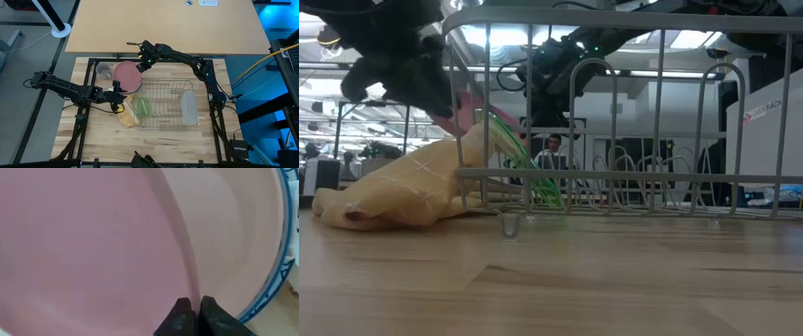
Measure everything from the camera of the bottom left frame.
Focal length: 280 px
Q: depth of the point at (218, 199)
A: Roughly 9.2 inches
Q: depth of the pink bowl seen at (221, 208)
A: Roughly 9.1 inches
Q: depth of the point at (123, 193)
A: Roughly 4.7 inches
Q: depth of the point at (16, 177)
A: Roughly 5.9 inches
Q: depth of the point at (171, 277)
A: Roughly 5.0 inches
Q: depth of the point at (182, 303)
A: Roughly 3.8 inches
